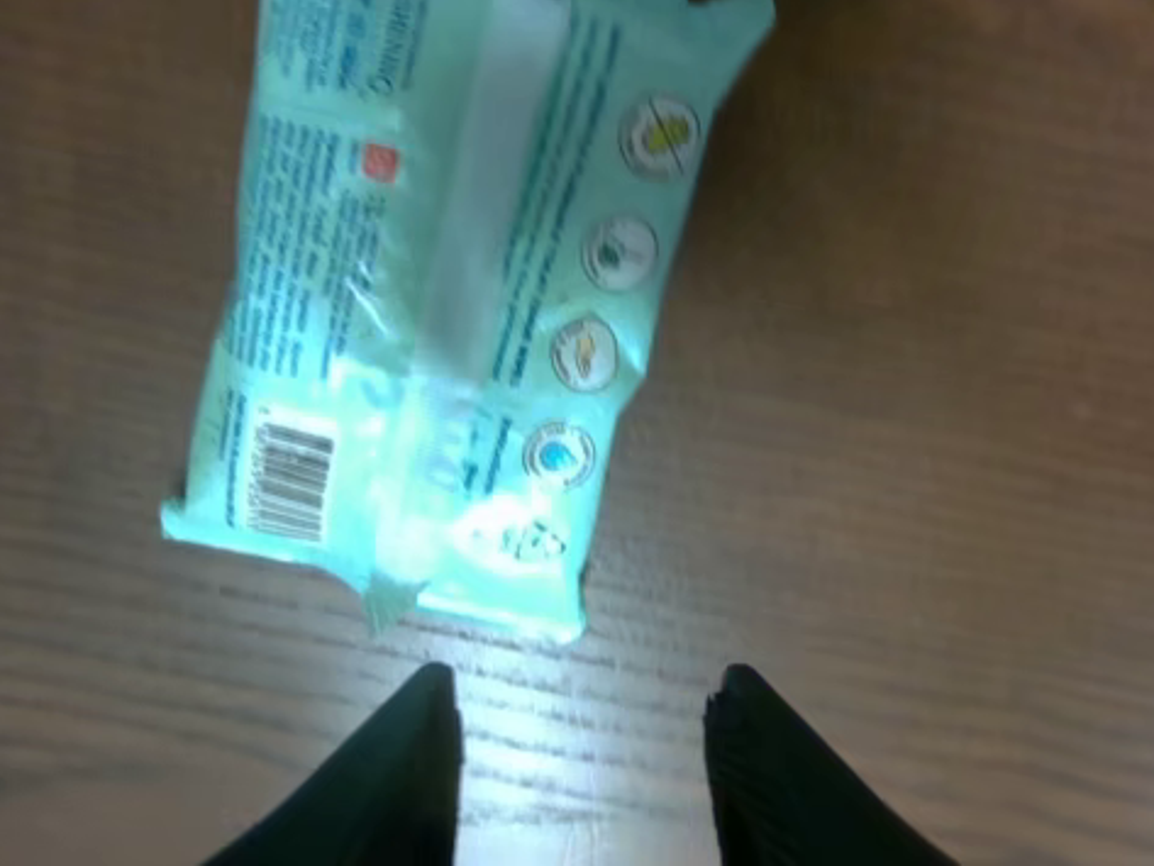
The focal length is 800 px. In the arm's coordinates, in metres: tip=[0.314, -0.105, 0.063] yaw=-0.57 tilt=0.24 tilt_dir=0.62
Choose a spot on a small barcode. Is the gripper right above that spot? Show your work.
Small barcode: pixel (291, 472)
Going straight down, the gripper lands at: (545, 541)
Gap right in the picture ≈ -0.046 m
Gap up in the picture ≈ 0.014 m
Picture right, in the arm's axes = (cos(yaw), sin(yaw)) = (cos(-0.57), sin(-0.57)) = (0.842, -0.540)
Picture up, in the arm's axes = (-sin(yaw), cos(yaw)) = (0.540, 0.842)
Move = gap right × picture right + gap up × picture up = -0.046 × (0.842, -0.540) + 0.014 × (0.540, 0.842) = (-0.031, 0.037) m
Target = tip + move = (0.314, -0.105) + (-0.031, 0.037) = (0.283, -0.068) m
Distance to move = √((-0.031)² + 0.037²) = 0.048 m
Lined up (within 0.02 m)? 0.048 ≥ 0.02, so no
